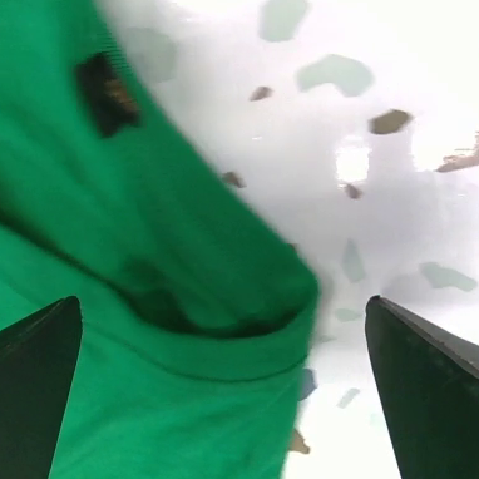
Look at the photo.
To make the dark neck label at pixel column 107, row 93's bounding box enclose the collar at pixel column 230, row 344 as well, do you extend it on the left or right side? Return JSON. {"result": "right"}
Taking min over x of the image's centre point and the dark neck label at pixel column 107, row 93, which would be picked, the centre or the object? Return JSON. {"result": "the object"}
